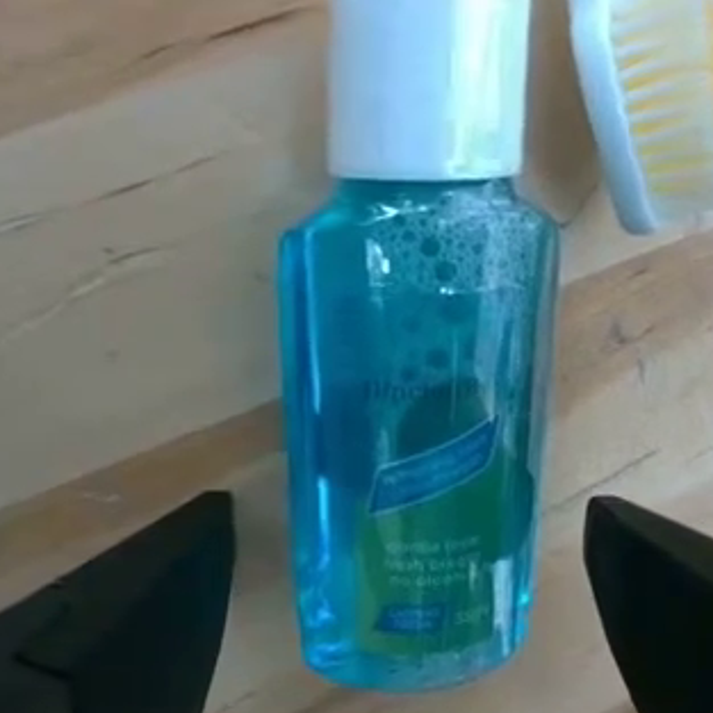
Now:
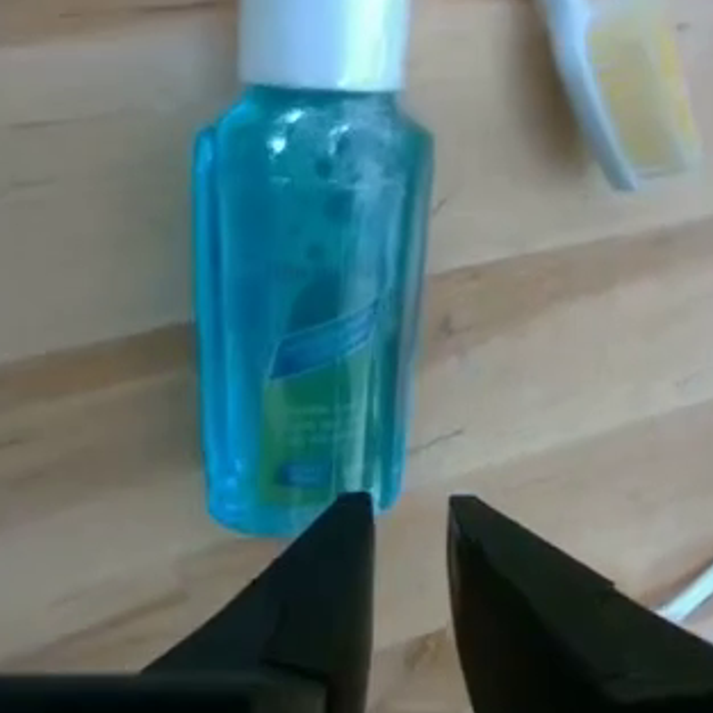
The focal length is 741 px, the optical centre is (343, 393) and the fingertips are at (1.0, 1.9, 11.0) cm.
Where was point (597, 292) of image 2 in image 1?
out of view
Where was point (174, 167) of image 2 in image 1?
[268, 238]
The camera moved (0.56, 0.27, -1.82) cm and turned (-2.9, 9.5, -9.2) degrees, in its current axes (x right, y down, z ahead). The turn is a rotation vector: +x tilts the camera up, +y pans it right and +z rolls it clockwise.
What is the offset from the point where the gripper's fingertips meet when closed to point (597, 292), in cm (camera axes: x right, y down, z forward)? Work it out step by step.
Match in image 1: out of view, so can't triangulate
Estimated depth: about 15.0 cm
Right of the camera = (x - centre x) * depth / focal length = (597 - 343) * 15.0 / 741 = 5.1 cm
Down from the camera = (y - centre y) * depth / focal length = (292 - 393) * 15.0 / 741 = -2.0 cm
From the fingertips = (right, down, depth) - fingertips = (5.1, -2.0, 15.0) - (1.0, 1.9, 11.0) = (4.1, -3.9, 4.0) cm
Between the fingers? no
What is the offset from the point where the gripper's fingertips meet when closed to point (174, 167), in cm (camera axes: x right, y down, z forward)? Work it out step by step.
Match in image 1: (268, 238)
Lens distortion: small
Without the rotation = (268, 238) rotated by (2.9, -9.5, 9.2) degrees = (170, 173)
Disparity in y = 173 - 167 = 6 px, too small to triangulate
Estimated depth: about 11.1 cm
Right of the camera = (x - centre x) * depth / focal length = (174 - 343) * 11.1 / 741 = -2.5 cm
Down from the camera = (y - centre y) * depth / focal length = (167 - 393) * 11.1 / 741 = -3.4 cm
From the fingertips = (right, down, depth) - fingertips = (-2.5, -3.4, 11.1) - (1.0, 1.9, 11.0) = (-3.5, -5.3, 0.1) cm
Between the fingers? no
